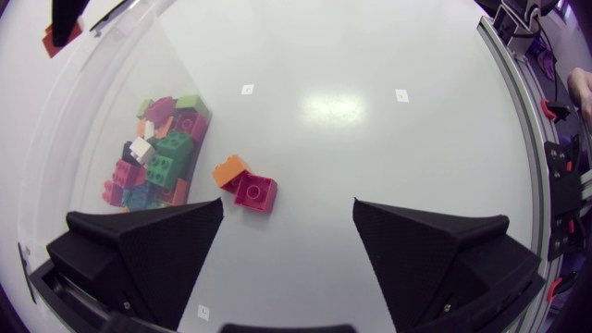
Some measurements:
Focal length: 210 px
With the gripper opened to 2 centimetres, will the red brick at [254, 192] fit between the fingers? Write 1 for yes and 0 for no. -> 0
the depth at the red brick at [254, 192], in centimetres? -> Maybe 19.7 centimetres.
